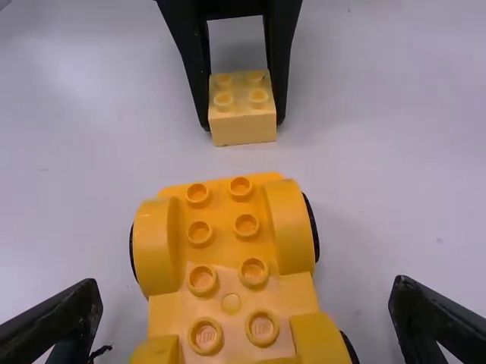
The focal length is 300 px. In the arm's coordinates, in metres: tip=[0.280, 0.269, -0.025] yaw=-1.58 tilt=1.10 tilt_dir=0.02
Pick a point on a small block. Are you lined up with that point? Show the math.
Small block: pixel (243, 131)
Going straight down, the gripper lands at: (246, 294)
Error right in the image ≈ -0.001 m
Error up in the image ≈ 0.081 m
Image right, in the arm's axes = (cos(yaw), sin(yaw)) = (cos(-1.58), sin(-1.58)) = (-0.009, -1.000)
Image up, in the arm's axes = (-sin(yaw), cos(yaw)) = (1.000, -0.009)
Move = error right · image right + error up · image up = -0.001 · (-0.009, -1.000) + 0.081 · (1.000, -0.009) = (0.081, 0.000) m
Goal = tip + move = (0.280, 0.269) + (0.081, 0.000) = (0.361, 0.269) m
Length of the move = √(0.081² + 0.000²) = 0.081 m
Lined up (within 0.02 m)? 0.081 ≥ 0.02, so no
